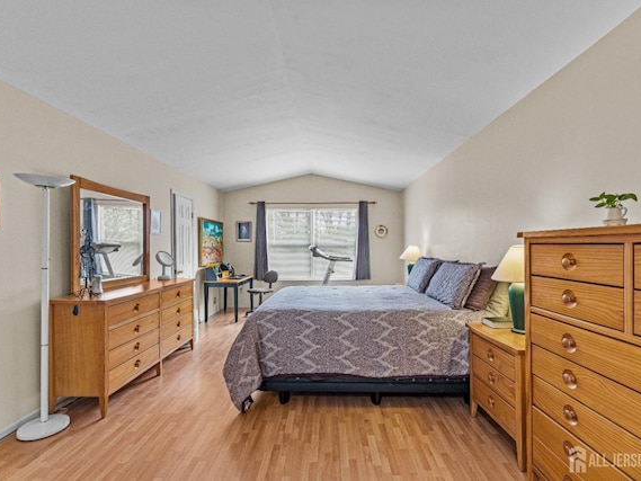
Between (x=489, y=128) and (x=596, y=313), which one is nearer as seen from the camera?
(x=596, y=313)

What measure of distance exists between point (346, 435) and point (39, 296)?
7.75ft

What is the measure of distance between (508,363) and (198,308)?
457cm

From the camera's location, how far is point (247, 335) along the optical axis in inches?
100

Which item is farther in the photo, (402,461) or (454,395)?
(454,395)

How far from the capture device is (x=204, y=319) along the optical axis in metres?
5.40

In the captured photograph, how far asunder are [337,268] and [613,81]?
5.13 metres

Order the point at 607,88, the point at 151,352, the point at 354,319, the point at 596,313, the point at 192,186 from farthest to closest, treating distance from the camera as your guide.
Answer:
1. the point at 192,186
2. the point at 151,352
3. the point at 354,319
4. the point at 607,88
5. the point at 596,313

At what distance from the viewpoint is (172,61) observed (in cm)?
232

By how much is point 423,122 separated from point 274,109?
147cm

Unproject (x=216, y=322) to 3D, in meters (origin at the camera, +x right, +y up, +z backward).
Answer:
(-1.59, -1.26, -5.31)

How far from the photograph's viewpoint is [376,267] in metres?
6.43

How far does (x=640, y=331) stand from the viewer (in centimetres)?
104

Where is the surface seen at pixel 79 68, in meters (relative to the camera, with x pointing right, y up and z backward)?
(-1.53, 1.09, -2.21)

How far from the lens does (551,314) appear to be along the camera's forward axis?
145 cm

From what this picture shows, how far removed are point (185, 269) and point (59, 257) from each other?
227 centimetres

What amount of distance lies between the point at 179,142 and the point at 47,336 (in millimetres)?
2253

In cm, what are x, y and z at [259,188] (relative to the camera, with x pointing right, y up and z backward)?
(-115, 98, -652)

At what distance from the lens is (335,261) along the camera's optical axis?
608 centimetres

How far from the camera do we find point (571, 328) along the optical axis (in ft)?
4.34

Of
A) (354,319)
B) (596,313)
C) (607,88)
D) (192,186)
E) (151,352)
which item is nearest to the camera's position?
(596,313)

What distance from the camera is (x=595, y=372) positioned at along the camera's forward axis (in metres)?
1.21
